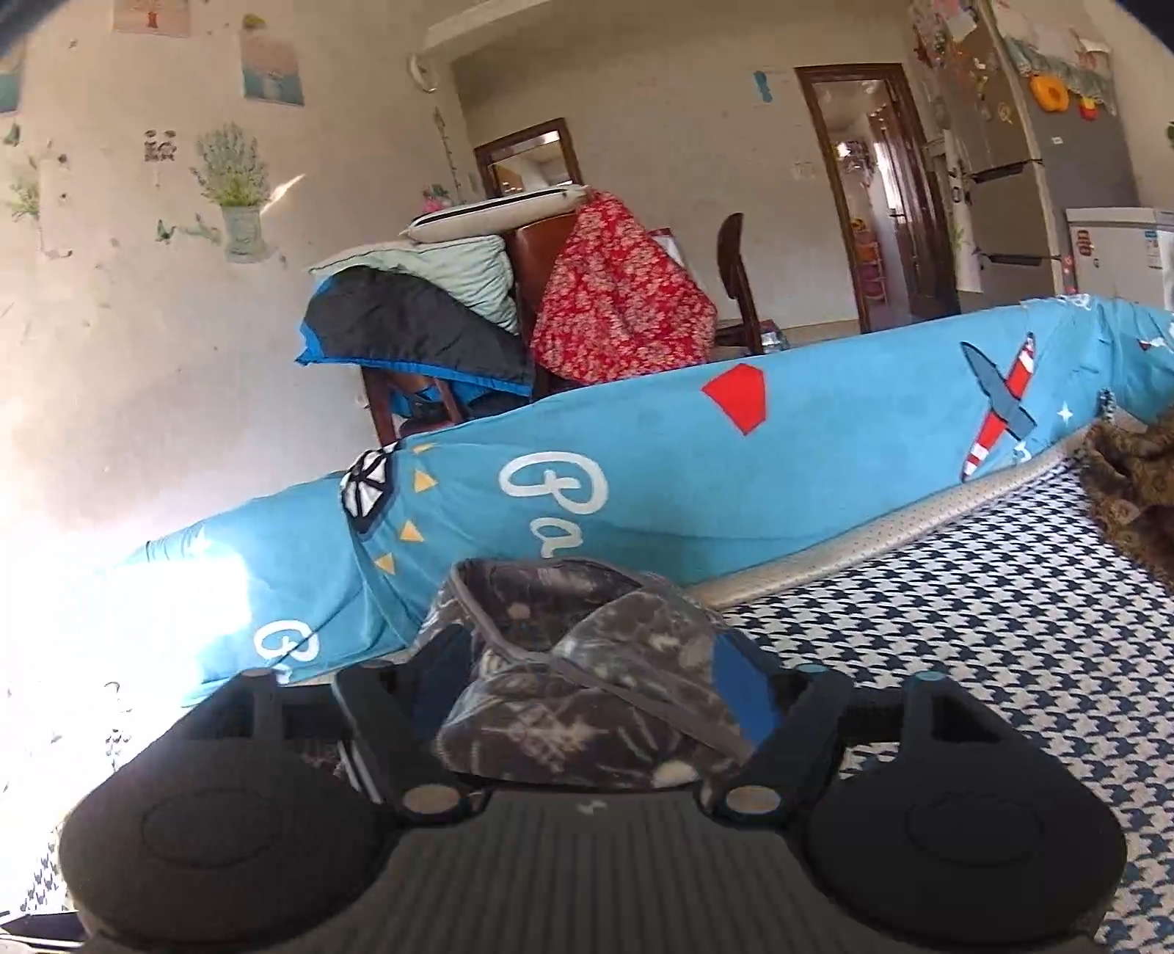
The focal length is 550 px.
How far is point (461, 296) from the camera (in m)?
1.190
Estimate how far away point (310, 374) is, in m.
1.361
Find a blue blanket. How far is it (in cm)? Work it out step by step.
Pixel: (690, 475)
Opposite edges: (640, 378), (690, 583)
Span in pixels = √((690 − 640)² + (583 − 378)²) = 211 px
True span ≈ 17.8 cm
Depth = focal length × true span / span in pixels = 550 × 17.8 / 211 = 46.4 cm
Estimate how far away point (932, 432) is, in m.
0.445
